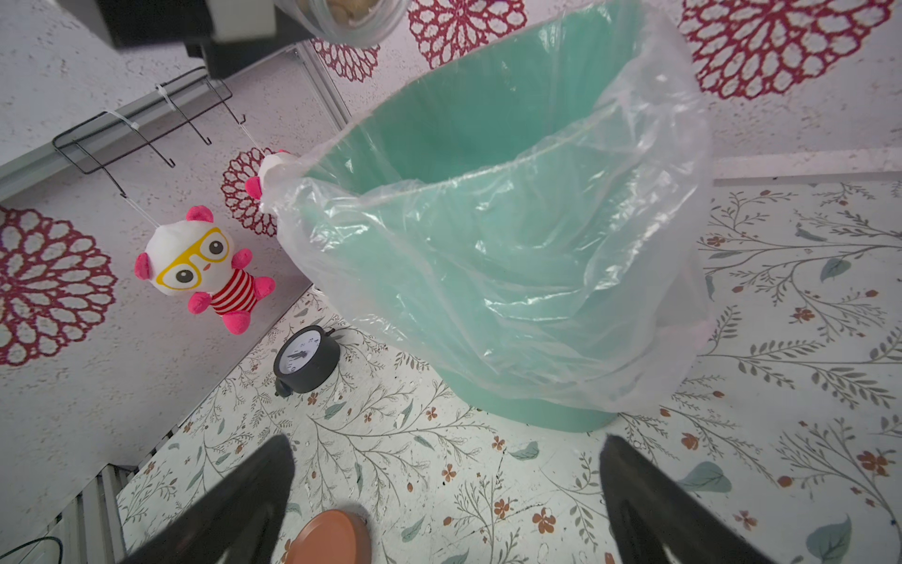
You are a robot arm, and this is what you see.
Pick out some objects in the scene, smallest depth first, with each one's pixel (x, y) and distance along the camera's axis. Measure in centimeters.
green trash bin: [522, 218]; 12.1 cm
orange round lid: [334, 536]; 29.2 cm
black round clock: [310, 356]; 45.5 cm
black metal hook rack: [98, 142]; 46.2 cm
panda plush toy: [194, 254]; 49.4 cm

